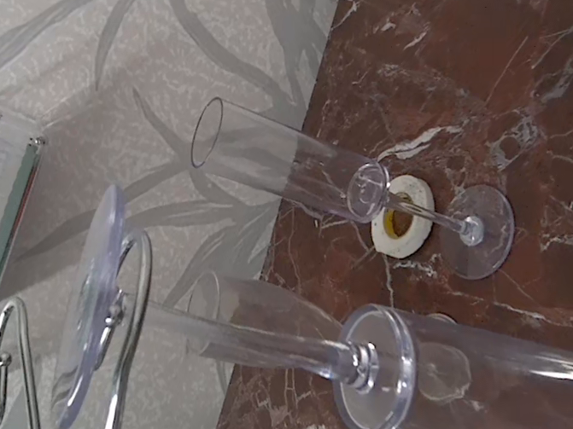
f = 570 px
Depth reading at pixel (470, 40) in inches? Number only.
21.3
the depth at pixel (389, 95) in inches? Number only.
24.7
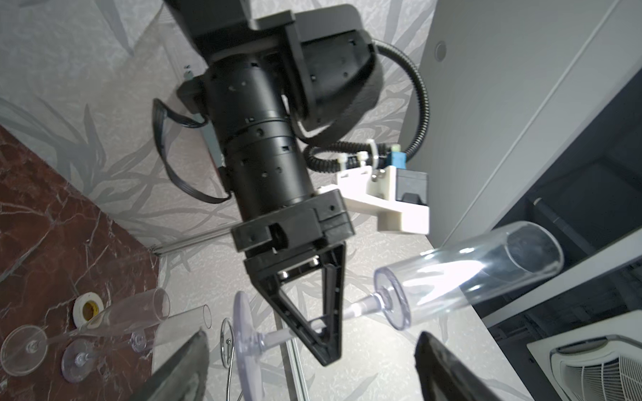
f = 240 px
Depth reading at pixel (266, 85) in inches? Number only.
6.6
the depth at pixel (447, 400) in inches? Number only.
2.9
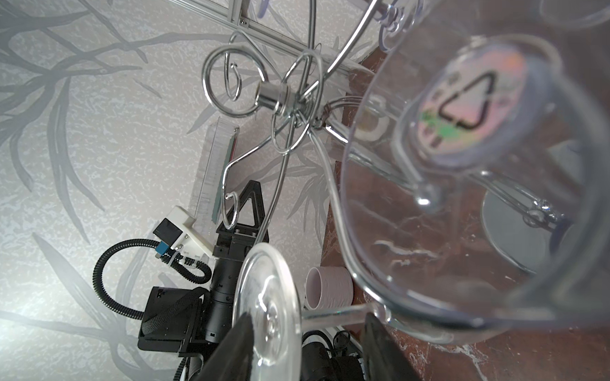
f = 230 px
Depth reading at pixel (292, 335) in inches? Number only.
3.9
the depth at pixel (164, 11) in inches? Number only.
25.2
